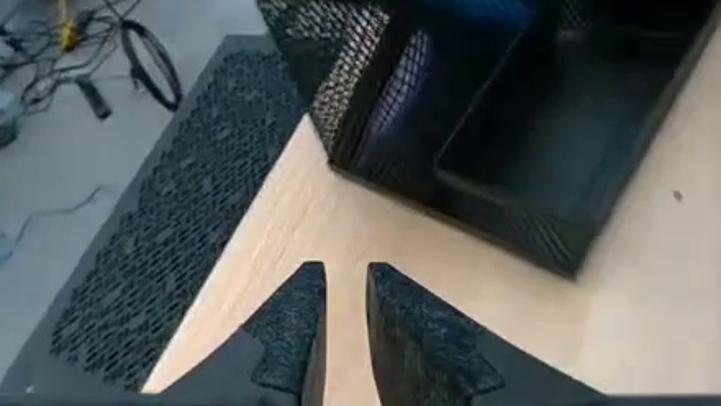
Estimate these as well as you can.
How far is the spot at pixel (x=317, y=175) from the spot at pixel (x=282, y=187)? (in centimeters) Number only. 1.6
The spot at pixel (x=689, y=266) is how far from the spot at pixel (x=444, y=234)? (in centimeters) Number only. 7.5
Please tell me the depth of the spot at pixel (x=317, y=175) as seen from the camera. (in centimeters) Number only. 22.8
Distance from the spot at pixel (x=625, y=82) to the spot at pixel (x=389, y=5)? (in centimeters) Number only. 10.4
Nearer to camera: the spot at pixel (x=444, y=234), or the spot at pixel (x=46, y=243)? spot at pixel (x=444, y=234)
